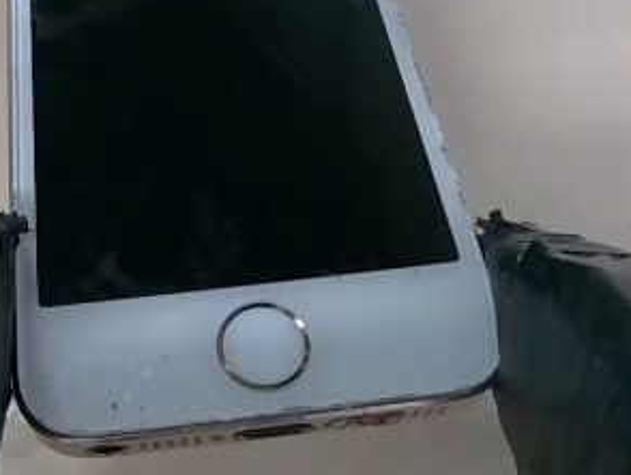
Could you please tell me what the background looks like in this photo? The background is a plain, pale beige or pinkish surface with no clear pattern.
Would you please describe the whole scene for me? The lower part of a white smartphone with a dark screen and a round, metal-ringed home button is seen up close. Its edges look worn, and there are reddish marks near the openings along its bottom edge. Dark, wrinkled gripper fingers appear on either side of it, against a plain pale background.
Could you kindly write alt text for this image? Close-up of a worn white smartphone with a blank screen between two dark gripper fingers.
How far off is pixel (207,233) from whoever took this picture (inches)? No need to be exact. 4
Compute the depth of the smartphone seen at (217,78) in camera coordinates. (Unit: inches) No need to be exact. 4
